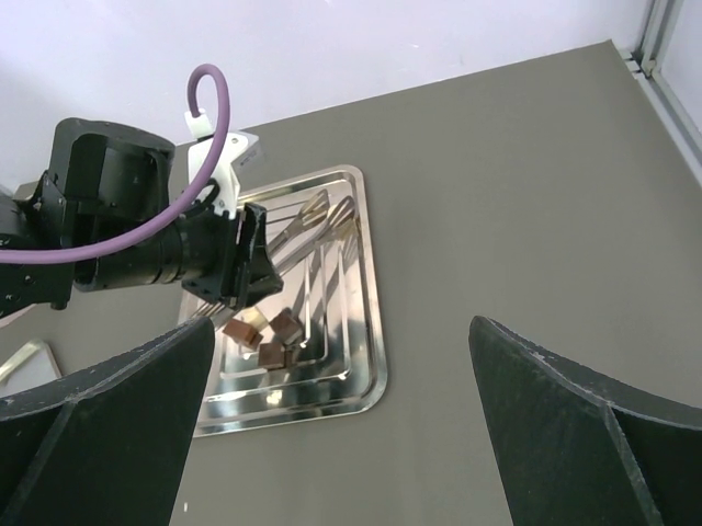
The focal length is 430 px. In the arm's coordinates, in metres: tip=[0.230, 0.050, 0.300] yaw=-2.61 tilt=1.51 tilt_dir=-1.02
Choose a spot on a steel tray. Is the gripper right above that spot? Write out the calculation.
Steel tray: pixel (337, 377)
Spot straight below the gripper: (438, 476)
Offset right in the image ≈ -0.094 m
Offset up in the image ≈ 0.101 m
Image right, in the arm's axes = (cos(yaw), sin(yaw)) = (cos(-2.61), sin(-2.61)) = (-0.862, -0.507)
Image up, in the arm's axes = (-sin(yaw), cos(yaw)) = (0.507, -0.862)
Move = offset right × image right + offset up × image up = -0.094 × (-0.862, -0.507) + 0.101 × (0.507, -0.862) = (0.132, -0.039) m
Target = tip + move = (0.230, 0.050) + (0.132, -0.039) = (0.362, 0.011) m
Distance to move = √(0.132² + (-0.039)²) = 0.138 m
Lined up (within 0.02 m)? 0.138 ≥ 0.02, so no
